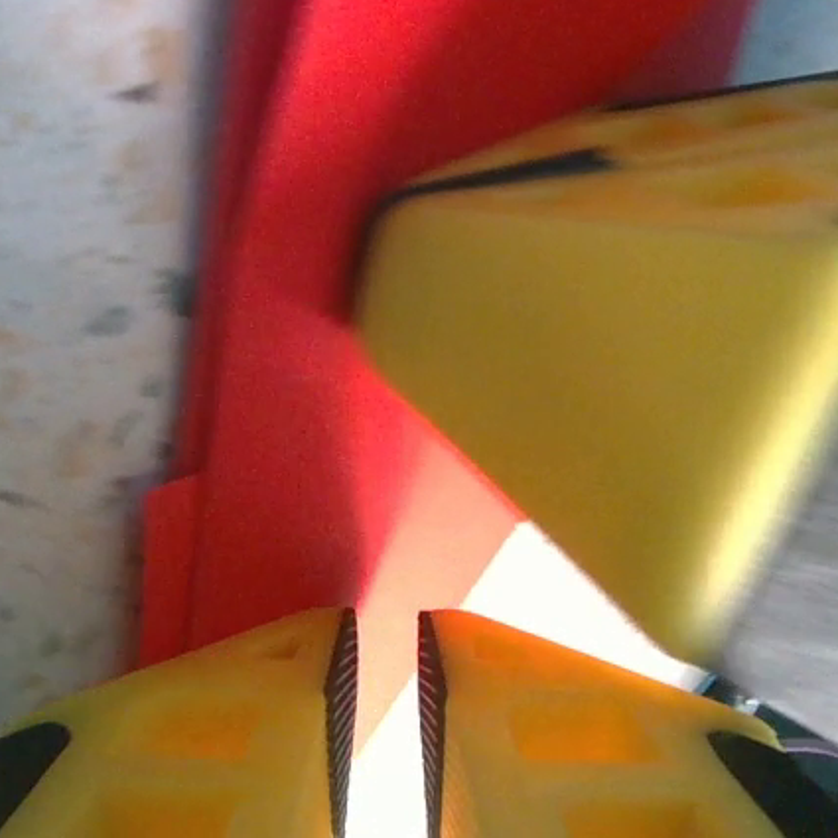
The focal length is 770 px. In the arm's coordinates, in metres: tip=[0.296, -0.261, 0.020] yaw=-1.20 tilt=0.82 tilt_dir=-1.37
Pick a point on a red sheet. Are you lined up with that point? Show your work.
Red sheet: pixel (413, 28)
Spot straight below the gripper: (339, 607)
Offset right in the image ≈ 0.011 m
Offset up in the image ≈ 0.068 m
Image right, in the arm's axes = (cos(yaw), sin(yaw)) = (cos(-1.20), sin(-1.20)) = (0.362, -0.932)
Image up, in the arm's axes = (-sin(yaw), cos(yaw)) = (0.932, 0.362)
Move = offset right · image right + offset up · image up = 0.011 · (0.362, -0.932) + 0.068 · (0.932, 0.362) = (0.067, 0.014) m
New position = tip + move = (0.296, -0.261) + (0.067, 0.014) = (0.363, -0.247) m
Distance to move = √(0.067² + 0.014²) = 0.068 m
Lined up (within 0.02 m)? 0.068 ≥ 0.02, so no
